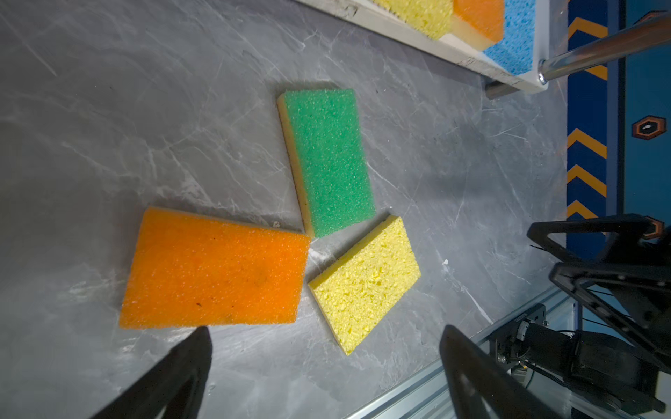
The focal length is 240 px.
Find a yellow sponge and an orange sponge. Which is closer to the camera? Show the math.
Yellow sponge: at (360, 287), depth ≈ 23.3 cm
Orange sponge: at (215, 271), depth ≈ 16.3 cm
Depths: 16.3 < 23.3
Answer: orange sponge
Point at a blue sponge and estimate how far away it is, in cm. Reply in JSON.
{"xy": [511, 53], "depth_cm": 24.0}
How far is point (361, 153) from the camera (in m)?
0.224
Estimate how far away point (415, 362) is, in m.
0.300
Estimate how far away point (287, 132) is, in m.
0.198
